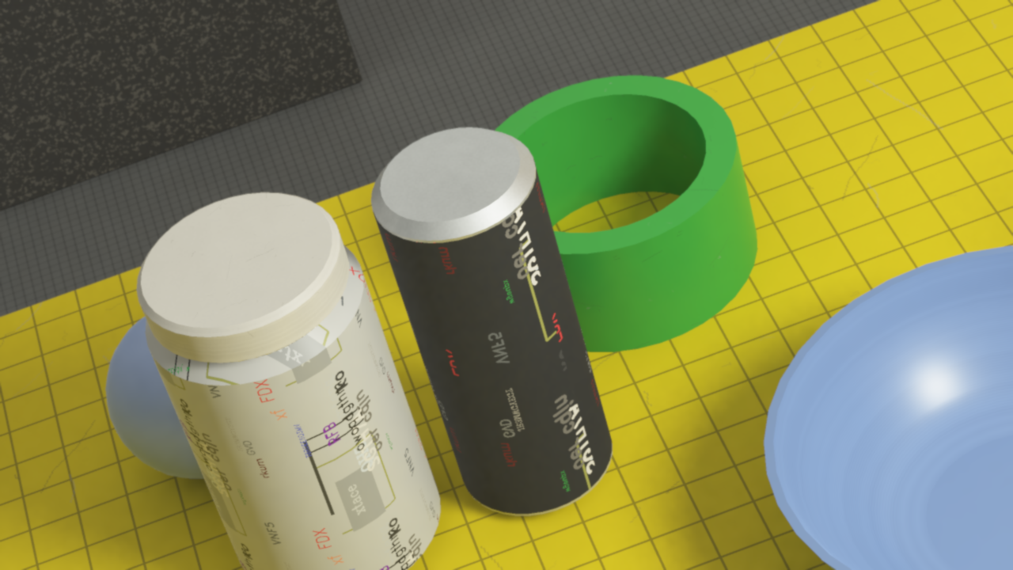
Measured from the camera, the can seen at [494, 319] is 85 centimetres away.
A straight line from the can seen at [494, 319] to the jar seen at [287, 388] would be 7 centimetres long.
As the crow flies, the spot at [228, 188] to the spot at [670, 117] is 128 centimetres.
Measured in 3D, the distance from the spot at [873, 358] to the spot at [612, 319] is 11 centimetres.
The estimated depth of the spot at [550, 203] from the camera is 102 centimetres.
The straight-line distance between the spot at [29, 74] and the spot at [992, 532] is 147 centimetres.
